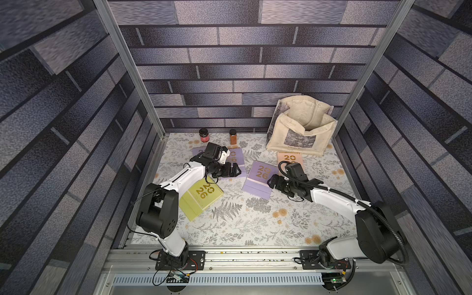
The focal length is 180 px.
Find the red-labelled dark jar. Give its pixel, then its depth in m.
(204, 135), 1.130 m
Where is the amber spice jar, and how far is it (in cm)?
(232, 132), 110.7 cm
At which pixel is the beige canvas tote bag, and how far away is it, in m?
(305, 124), 1.122 m
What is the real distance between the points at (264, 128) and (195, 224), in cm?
75.7
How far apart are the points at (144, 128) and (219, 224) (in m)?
0.70
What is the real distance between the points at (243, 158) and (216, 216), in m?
0.38
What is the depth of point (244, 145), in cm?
117.3
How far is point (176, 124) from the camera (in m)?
1.22
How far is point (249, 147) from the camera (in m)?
1.16
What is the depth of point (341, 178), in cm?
101.5
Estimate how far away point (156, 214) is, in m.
0.48
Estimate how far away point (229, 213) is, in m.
0.89
